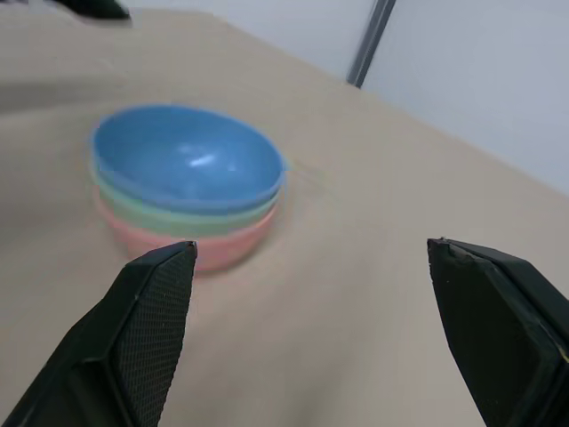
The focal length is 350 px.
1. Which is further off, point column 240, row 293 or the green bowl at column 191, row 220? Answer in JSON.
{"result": "point column 240, row 293"}
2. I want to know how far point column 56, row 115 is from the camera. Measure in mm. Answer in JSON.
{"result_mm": 366}
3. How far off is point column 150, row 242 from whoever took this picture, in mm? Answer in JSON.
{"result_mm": 220}
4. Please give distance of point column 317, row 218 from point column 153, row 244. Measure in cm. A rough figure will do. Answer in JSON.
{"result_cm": 18}
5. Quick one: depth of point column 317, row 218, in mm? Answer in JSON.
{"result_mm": 350}
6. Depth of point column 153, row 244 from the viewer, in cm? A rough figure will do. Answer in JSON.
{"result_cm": 22}
